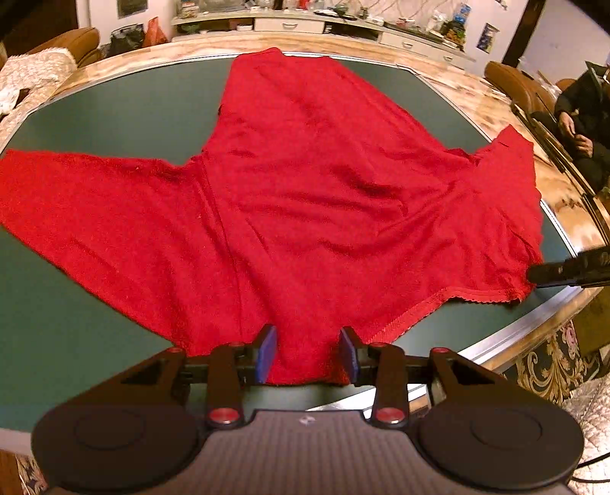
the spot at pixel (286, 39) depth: 55.4 cm.
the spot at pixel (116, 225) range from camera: 18.0 cm.
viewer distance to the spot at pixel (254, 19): 133.3 cm.
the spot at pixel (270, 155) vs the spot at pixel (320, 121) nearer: The spot at pixel (270, 155).
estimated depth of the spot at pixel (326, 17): 137.8 cm.
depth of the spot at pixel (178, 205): 19.7 cm.
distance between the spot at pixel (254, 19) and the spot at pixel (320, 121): 178.4 cm.
